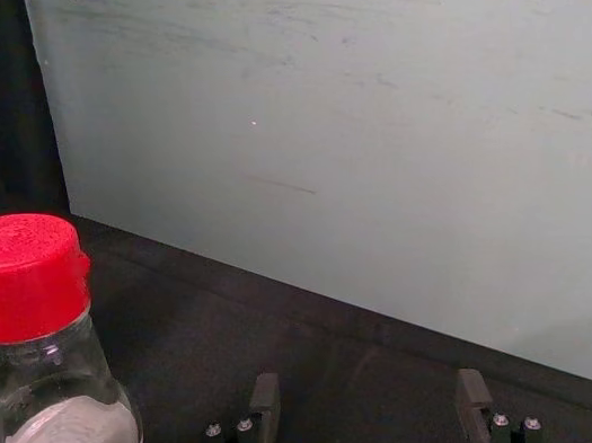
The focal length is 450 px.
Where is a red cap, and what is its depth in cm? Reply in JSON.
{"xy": [34, 266], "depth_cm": 10.5}
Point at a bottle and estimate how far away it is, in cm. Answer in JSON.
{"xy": [61, 431], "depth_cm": 12.4}
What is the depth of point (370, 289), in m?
0.737
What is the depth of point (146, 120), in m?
0.743
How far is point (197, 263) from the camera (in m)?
0.411
